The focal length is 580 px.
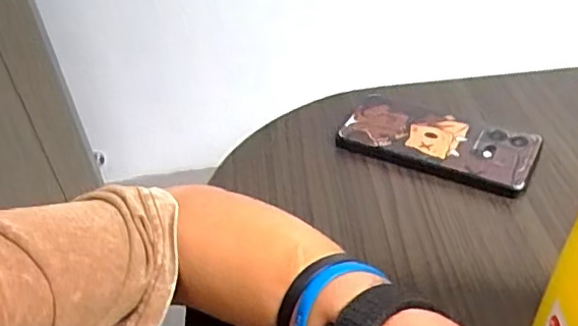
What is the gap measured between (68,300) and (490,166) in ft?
1.116

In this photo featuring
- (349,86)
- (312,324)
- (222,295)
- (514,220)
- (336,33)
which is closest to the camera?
(312,324)

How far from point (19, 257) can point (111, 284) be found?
5.1 cm

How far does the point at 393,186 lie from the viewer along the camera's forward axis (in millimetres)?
495

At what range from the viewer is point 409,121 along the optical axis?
0.523 metres

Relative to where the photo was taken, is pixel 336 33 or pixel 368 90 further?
pixel 368 90

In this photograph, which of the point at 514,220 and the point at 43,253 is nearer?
the point at 43,253

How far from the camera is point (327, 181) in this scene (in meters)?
0.526

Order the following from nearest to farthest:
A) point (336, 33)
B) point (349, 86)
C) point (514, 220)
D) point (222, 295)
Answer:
point (222, 295) → point (514, 220) → point (336, 33) → point (349, 86)

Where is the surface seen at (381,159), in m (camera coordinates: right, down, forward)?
(0.080, -0.003, 0.504)

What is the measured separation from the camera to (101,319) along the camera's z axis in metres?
0.313

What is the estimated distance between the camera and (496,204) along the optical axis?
45.5 centimetres

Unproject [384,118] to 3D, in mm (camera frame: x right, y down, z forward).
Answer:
(87, -40, 529)

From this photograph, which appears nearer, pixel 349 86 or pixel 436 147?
pixel 436 147

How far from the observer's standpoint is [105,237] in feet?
1.016

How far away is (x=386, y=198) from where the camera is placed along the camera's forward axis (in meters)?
0.498

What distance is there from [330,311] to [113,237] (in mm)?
125

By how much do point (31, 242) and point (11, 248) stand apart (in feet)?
0.033

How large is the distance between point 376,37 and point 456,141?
0.375 ft

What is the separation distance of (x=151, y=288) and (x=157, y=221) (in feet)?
0.126

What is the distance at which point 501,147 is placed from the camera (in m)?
0.489

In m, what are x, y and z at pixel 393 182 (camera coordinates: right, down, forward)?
(0.089, 0.017, 0.495)

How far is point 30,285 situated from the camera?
272 mm
